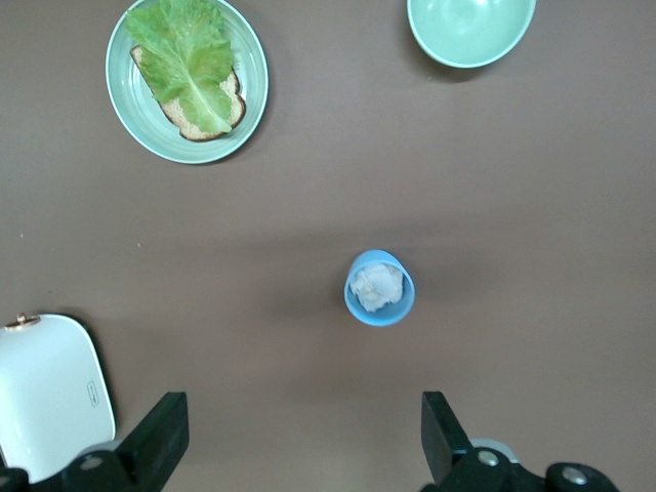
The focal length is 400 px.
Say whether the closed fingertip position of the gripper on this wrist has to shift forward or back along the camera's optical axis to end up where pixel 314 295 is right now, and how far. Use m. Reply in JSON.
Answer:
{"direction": "forward", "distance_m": 0.400}

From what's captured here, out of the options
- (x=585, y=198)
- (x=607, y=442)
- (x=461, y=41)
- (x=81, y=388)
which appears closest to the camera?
(x=461, y=41)

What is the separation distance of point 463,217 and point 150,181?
1.394 feet

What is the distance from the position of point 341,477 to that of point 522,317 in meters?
0.379

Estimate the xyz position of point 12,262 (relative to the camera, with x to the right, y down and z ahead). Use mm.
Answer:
(-465, 18, 575)

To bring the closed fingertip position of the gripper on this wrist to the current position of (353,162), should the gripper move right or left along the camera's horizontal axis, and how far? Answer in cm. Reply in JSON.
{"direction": "right", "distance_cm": 3.9}

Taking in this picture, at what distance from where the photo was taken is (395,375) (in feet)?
1.929

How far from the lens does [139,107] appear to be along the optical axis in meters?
0.501

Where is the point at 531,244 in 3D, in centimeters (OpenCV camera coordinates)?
(26.9, -0.8, 53.1)

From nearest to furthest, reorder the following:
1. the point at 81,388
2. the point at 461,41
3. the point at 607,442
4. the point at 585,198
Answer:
the point at 461,41
the point at 585,198
the point at 81,388
the point at 607,442

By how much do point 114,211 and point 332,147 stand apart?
1.036 ft

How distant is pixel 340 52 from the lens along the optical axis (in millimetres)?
487

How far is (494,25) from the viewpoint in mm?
452

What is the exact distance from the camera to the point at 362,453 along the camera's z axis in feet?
2.044

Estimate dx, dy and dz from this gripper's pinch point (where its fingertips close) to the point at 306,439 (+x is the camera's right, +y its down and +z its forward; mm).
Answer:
(-28, 234, 457)

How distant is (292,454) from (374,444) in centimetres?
13.2

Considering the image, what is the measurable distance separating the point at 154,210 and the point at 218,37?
0.788ft

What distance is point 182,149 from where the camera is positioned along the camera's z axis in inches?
20.19

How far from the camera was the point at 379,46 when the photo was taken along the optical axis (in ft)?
1.583

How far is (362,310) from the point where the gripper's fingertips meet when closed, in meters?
0.335

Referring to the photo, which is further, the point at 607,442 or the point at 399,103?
the point at 607,442

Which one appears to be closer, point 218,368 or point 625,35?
point 625,35

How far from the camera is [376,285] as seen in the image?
48.6 centimetres

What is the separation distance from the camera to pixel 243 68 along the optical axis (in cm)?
49.3

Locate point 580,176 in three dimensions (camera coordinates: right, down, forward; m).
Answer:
(0.321, -0.095, 0.507)

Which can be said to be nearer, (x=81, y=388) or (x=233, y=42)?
(x=233, y=42)

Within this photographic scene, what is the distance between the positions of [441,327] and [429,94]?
31.4cm
